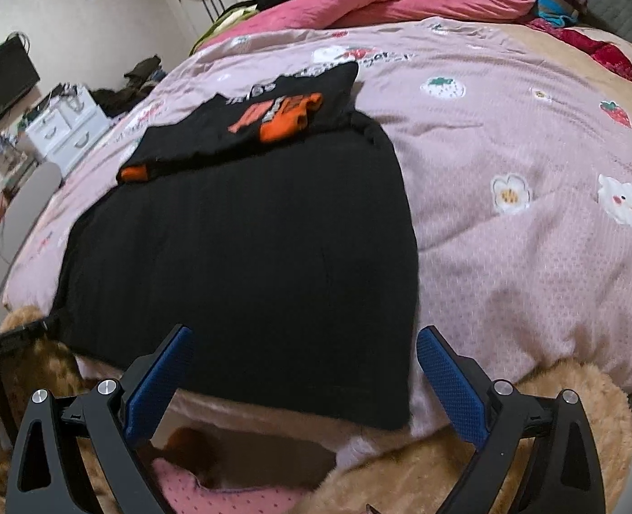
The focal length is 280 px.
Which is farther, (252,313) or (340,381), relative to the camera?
(252,313)

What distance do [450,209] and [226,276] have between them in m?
0.148

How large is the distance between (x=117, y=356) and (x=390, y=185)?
0.253 m

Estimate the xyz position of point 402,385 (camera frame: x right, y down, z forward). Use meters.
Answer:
(0.039, 0.058, 0.112)

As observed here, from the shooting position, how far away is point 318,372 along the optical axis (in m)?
0.134

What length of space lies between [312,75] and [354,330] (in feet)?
1.353

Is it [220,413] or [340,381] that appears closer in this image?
[340,381]

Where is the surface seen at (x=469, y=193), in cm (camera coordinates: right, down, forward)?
(9.5, -3.9, 15.0)

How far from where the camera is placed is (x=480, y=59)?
1.017 ft

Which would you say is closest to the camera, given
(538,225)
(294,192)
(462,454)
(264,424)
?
(462,454)

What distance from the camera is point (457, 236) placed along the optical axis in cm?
14.4

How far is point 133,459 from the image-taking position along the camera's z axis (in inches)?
1.56

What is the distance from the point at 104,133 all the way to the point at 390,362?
2.035m

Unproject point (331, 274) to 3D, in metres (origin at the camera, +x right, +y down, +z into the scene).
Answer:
(0.008, 0.010, 0.153)

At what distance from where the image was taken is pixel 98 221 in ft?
0.894

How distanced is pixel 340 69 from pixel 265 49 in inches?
19.91

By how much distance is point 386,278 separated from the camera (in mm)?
138

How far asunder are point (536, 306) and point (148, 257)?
0.934 feet

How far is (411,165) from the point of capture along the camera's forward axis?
0.188 metres

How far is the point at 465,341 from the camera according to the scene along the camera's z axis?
0.111m

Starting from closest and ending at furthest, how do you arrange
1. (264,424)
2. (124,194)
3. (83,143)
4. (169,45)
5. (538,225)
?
(538,225) < (264,424) < (124,194) < (83,143) < (169,45)

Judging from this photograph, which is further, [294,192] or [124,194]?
[124,194]

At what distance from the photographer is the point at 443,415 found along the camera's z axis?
0.357 feet
